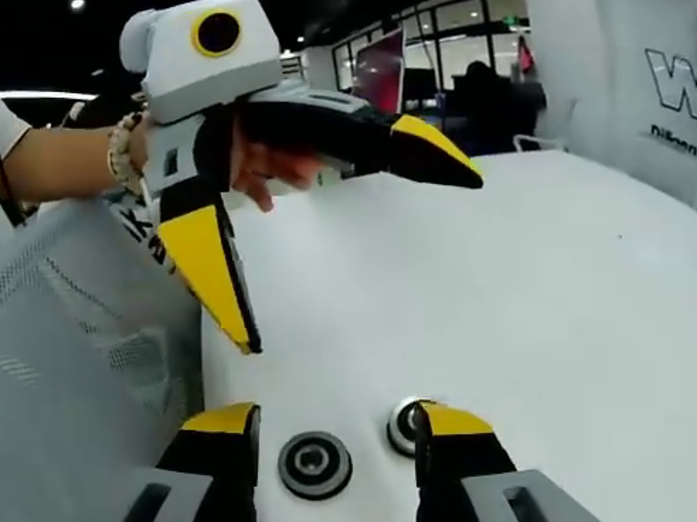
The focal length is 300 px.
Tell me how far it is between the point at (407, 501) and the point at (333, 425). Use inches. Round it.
3 inches
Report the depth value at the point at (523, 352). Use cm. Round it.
20 centimeters
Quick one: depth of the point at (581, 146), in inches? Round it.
52 inches
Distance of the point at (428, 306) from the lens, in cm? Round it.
26 centimeters
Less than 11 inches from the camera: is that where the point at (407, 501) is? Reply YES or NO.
YES
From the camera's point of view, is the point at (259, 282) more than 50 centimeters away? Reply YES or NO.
NO
